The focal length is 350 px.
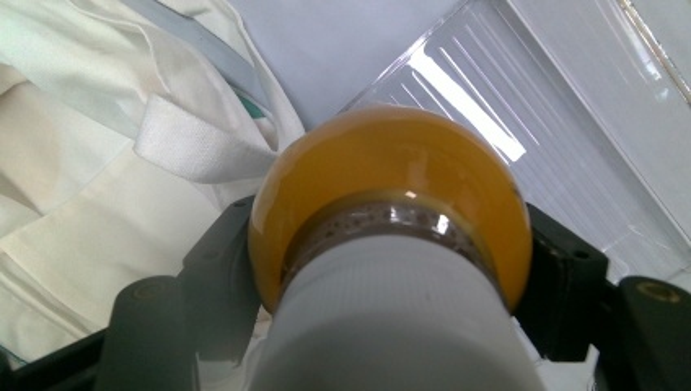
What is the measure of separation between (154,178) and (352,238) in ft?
0.801

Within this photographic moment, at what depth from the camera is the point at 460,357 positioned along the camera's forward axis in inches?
1.84

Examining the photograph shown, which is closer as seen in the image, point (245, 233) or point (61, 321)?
point (245, 233)

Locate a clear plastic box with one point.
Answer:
(554, 123)

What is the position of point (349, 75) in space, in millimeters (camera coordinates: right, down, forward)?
(4, -81, 238)

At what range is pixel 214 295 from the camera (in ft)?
0.238

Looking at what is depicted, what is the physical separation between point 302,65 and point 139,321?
20.9 cm

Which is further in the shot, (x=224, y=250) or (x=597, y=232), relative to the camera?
(x=597, y=232)

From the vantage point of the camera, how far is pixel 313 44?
0.234m

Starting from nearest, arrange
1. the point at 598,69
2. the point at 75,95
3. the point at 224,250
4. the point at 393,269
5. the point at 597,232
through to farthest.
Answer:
the point at 393,269, the point at 224,250, the point at 75,95, the point at 598,69, the point at 597,232

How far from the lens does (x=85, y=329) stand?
234 millimetres

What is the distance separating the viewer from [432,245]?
6.3 centimetres

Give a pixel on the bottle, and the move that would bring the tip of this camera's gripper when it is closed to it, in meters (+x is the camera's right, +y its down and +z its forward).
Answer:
[391,178], offset (0.001, -0.012, -0.040)

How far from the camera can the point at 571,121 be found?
24.0 cm

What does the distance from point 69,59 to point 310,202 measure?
0.174 metres

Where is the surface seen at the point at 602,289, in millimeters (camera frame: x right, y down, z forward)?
(54, 20, 74)

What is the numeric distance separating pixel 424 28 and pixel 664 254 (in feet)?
0.807

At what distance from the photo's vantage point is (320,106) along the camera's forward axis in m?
0.245

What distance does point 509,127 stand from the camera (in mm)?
243
